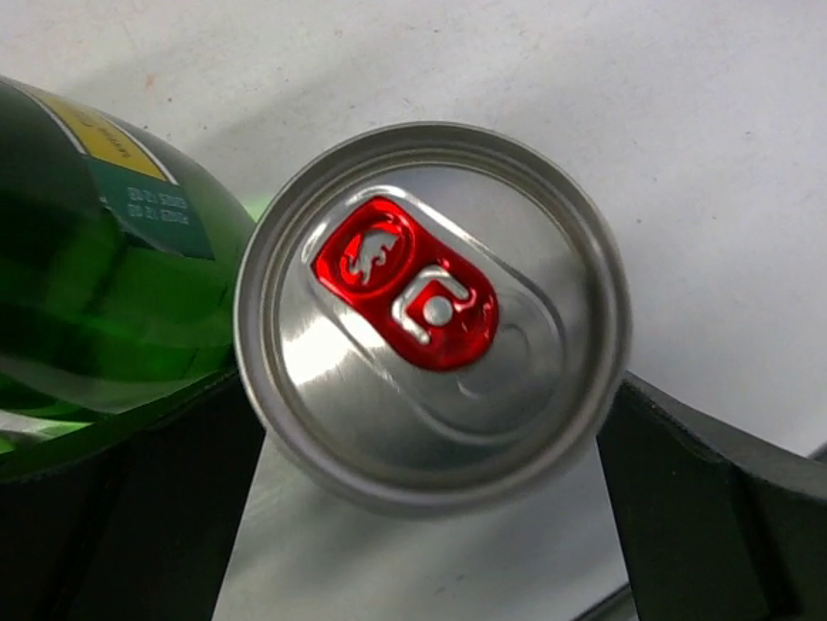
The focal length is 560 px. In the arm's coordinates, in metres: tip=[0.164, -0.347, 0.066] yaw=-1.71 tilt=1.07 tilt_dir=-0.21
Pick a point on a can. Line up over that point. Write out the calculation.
Can: pixel (434, 314)
Spot straight below the gripper: (430, 370)
Gap right in the picture ≈ -0.006 m
Gap up in the picture ≈ 0.001 m
Picture right, in the arm's axes = (cos(yaw), sin(yaw)) = (cos(-1.71), sin(-1.71)) = (-0.139, -0.990)
Picture up, in the arm's axes = (-sin(yaw), cos(yaw)) = (0.990, -0.139)
Move = gap right × picture right + gap up × picture up = -0.006 × (-0.139, -0.990) + 0.001 × (0.990, -0.139) = (0.002, 0.006) m
Goal = tip + move = (0.164, -0.347) + (0.002, 0.006) = (0.166, -0.341) m
Distance to move = √(0.002² + 0.006²) = 0.006 m
Lined up before moving (within 0.02 m)? 0.006 < 0.02, so yes
